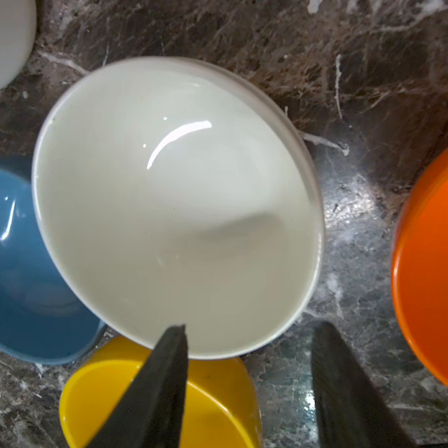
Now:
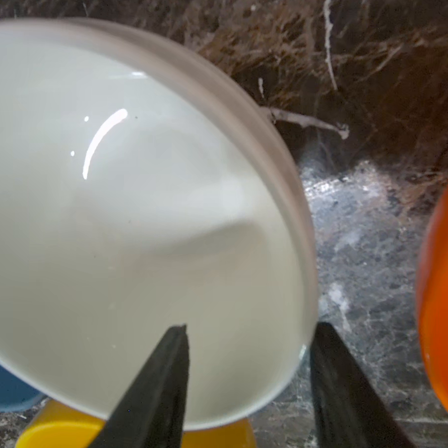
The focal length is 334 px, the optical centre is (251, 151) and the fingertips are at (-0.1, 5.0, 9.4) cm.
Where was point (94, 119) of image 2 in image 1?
[170, 122]
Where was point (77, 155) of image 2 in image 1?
[147, 147]
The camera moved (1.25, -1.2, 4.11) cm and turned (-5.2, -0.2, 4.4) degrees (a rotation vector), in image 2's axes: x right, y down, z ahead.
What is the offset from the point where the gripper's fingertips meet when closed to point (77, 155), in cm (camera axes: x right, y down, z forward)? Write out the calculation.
Same point in image 1: (147, 147)
Lens distortion: small
Corrected for the turn = (147, 147) rotated by (5.2, 0.2, -4.4) degrees = (147, 125)
Shift in x = 147 - 77 = 70 px
Pixels from centre = 147 - 251 = -104 px
Depth = (focal length × move right - pixels from centre × move ahead) / shift = (334 × 1.25 - (-104) × 4.11) / 70 = (417.5 - (-427.44)) / 70 = 844.94 / 70 = 12.1 cm
Right of the camera = (x - centre x) × depth / focal length = (77 - 251) × 12.1 / 334 = -6.3 cm
Down from the camera = (y - centre y) × depth / focal length = (155 - 151) × 12.1 / 334 = 0.1 cm
From the fingertips = (right, down, depth) - fingertips = (-6.3, 0.1, 12.1) - (-0.1, 5.0, 9.4) = (-6.2, -4.9, 2.7) cm
Would closing now pinch that exact spot? no
